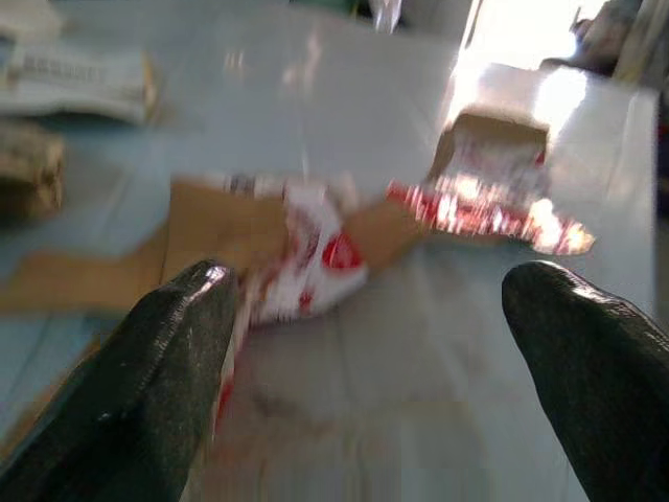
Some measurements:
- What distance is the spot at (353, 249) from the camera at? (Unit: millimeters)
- 183 mm
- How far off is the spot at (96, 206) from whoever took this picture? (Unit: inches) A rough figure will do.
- 8 in
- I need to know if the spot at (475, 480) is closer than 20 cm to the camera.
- yes
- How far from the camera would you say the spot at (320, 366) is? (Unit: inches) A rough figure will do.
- 6 in
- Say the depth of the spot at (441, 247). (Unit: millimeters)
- 205 mm
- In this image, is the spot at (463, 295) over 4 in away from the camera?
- yes
